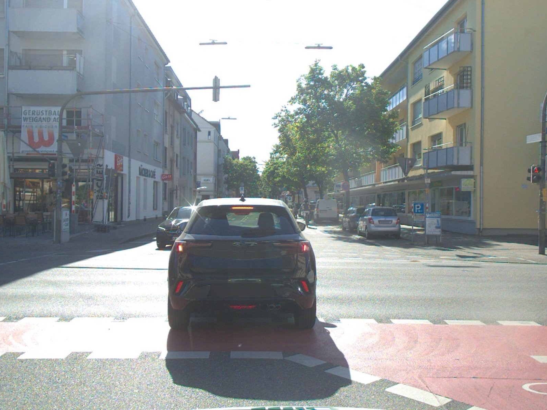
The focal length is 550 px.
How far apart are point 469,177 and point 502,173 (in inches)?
66.3

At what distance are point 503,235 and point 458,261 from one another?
42.0 ft

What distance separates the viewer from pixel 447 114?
3078 cm

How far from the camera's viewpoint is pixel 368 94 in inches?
1460

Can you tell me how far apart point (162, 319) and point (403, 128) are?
37.1 m

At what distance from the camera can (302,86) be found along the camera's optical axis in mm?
36992

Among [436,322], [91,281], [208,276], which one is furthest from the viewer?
[91,281]

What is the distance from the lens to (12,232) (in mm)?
23681

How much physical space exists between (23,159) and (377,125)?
20.5m

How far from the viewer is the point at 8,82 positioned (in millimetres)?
27043

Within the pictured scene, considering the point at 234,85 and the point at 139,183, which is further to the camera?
the point at 139,183

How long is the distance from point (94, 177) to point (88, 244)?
7214 millimetres

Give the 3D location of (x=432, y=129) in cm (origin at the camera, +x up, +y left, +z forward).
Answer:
(453, -999, 3487)

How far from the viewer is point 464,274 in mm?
11870

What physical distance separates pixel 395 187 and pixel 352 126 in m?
13.2

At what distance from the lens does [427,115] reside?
31279 millimetres

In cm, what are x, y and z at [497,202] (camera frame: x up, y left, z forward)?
(11, -1127, 2787)

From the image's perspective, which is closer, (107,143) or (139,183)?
(107,143)

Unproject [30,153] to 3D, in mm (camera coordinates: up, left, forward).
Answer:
(2234, 10966, 24795)

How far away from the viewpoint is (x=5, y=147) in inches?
901

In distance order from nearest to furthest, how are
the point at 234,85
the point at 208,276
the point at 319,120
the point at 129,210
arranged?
1. the point at 208,276
2. the point at 234,85
3. the point at 129,210
4. the point at 319,120

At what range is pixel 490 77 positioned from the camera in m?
27.9

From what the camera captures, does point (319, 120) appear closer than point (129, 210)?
No
